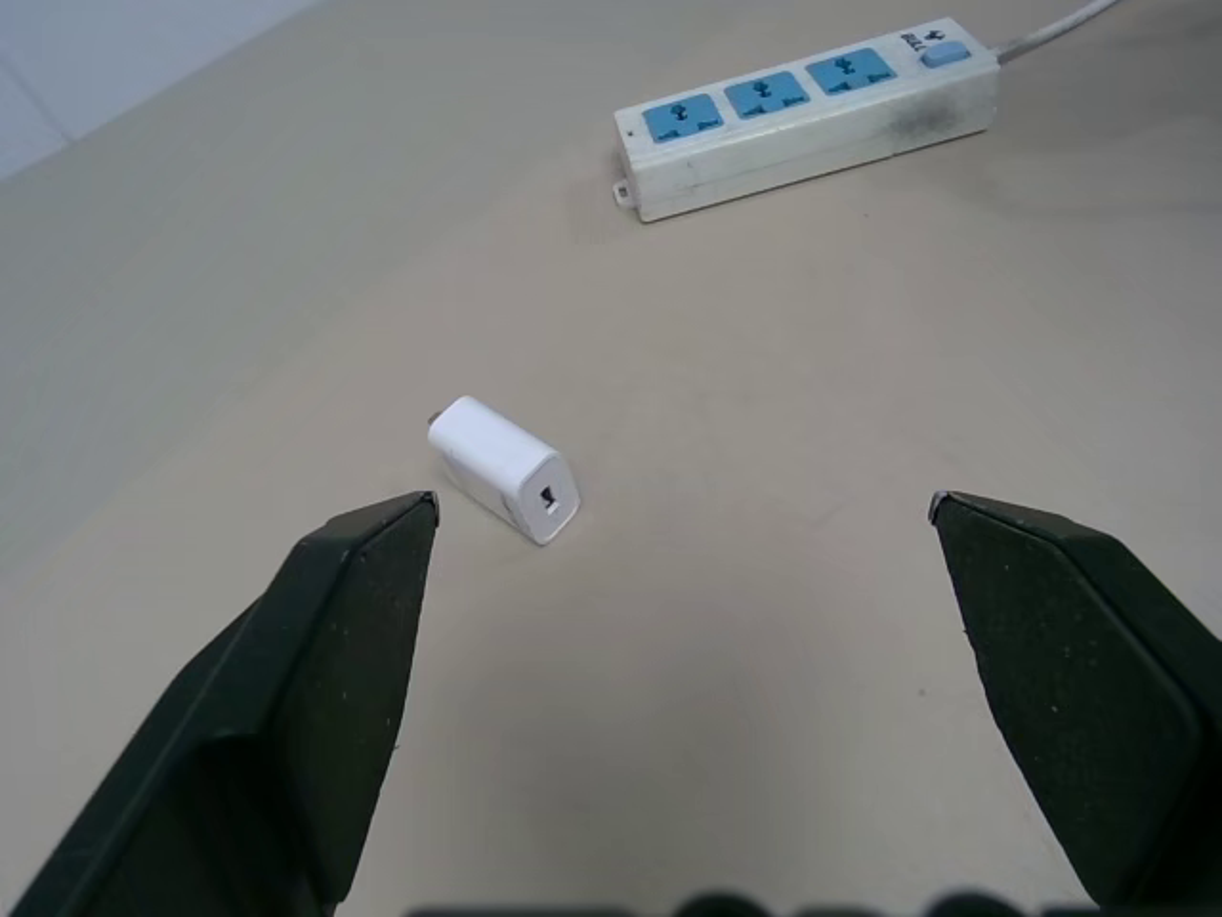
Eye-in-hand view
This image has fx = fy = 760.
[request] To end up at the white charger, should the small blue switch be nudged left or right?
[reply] Left
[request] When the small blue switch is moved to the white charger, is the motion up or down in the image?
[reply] Down
